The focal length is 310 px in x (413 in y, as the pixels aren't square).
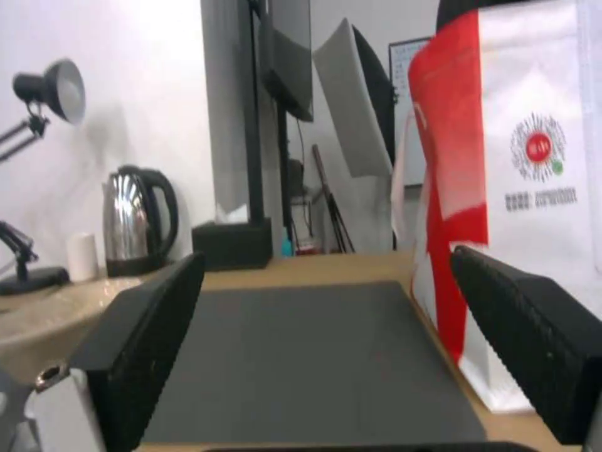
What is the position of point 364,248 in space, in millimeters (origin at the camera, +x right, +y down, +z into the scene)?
(632, 172, 3105)

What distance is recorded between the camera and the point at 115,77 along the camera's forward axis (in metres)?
0.941

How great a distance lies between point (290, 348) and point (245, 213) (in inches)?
19.56

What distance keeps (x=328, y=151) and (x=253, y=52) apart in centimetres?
208.7

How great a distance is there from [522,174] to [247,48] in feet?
2.950

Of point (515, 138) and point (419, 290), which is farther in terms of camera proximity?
point (419, 290)

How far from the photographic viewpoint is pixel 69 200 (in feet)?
3.310

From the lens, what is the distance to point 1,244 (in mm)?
1052

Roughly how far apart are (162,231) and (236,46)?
56.7cm

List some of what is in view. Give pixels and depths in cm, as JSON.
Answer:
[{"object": "white takeout bag", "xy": [527, 189], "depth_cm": 27.7}]

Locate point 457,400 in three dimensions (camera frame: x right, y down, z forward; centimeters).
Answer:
(16.1, 13.5, 31.2)

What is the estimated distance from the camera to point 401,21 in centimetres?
284.7

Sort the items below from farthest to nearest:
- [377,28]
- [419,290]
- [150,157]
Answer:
1. [377,28]
2. [150,157]
3. [419,290]

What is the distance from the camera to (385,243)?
306.0 cm

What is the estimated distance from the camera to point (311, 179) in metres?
3.052

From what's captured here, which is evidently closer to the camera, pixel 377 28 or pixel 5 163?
pixel 5 163

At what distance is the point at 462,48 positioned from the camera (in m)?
0.287

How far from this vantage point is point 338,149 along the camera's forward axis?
303.2cm
